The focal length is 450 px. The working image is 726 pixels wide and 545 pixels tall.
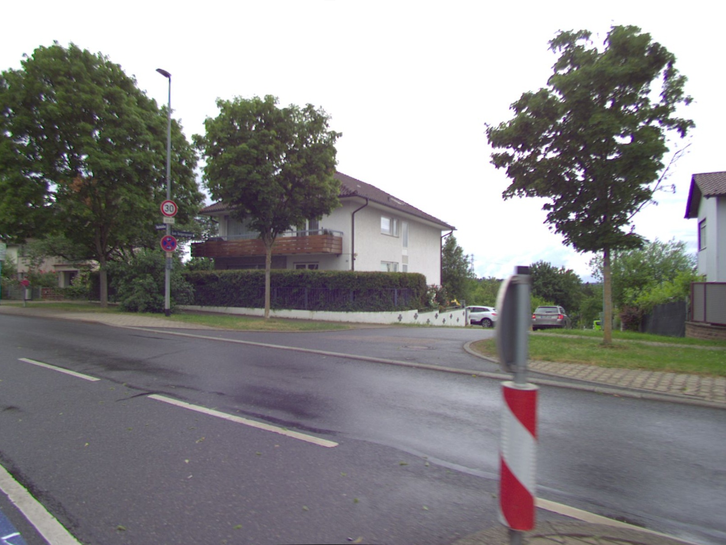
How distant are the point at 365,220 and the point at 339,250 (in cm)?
286

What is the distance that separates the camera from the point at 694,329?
15.2 meters

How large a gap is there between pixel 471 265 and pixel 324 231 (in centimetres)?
2487

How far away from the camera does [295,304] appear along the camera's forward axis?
20.7 meters

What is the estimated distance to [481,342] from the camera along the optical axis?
38.2ft

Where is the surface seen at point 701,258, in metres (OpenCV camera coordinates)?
(19.11, -0.79, 27.02)

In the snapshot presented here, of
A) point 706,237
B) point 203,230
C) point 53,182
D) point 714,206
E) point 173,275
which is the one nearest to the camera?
point 173,275

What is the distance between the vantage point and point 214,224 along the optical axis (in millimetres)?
31326

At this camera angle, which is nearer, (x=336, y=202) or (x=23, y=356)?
(x=23, y=356)

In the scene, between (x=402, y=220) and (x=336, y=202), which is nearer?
(x=336, y=202)

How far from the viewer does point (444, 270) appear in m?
44.9

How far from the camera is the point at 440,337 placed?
43.8 feet

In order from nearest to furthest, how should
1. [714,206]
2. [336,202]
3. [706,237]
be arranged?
[336,202] < [714,206] < [706,237]

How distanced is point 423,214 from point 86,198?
25.3 m

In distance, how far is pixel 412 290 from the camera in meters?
21.6

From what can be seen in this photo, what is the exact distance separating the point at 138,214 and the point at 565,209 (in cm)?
1555

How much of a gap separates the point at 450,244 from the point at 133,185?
32234 mm

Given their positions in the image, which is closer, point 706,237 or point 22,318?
point 22,318

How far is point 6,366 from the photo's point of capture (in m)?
7.43

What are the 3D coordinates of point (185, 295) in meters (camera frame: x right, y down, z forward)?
(-7.99, 1.01, 19.80)

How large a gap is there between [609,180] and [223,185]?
10698 mm

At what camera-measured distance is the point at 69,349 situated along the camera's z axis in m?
9.11

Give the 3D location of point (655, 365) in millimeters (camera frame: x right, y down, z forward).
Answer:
(4456, 1382, 7246)
